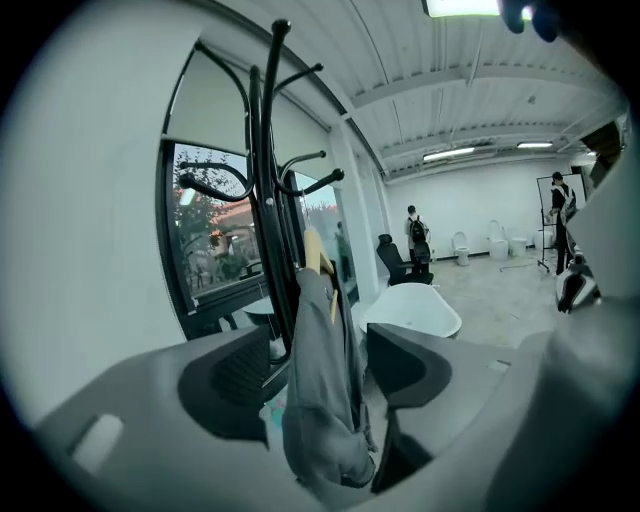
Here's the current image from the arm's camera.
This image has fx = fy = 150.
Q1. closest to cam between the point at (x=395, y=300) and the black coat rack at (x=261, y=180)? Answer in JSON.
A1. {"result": "black coat rack at (x=261, y=180)"}

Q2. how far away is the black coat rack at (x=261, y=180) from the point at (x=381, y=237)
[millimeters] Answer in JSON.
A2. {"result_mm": 2227}

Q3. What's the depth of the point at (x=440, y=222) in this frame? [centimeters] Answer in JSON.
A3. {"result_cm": 321.6}

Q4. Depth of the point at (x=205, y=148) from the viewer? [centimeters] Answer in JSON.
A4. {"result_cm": 43.2}

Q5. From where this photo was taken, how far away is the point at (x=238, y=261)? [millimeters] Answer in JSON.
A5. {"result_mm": 646}

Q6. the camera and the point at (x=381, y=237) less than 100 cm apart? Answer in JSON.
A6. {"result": false}

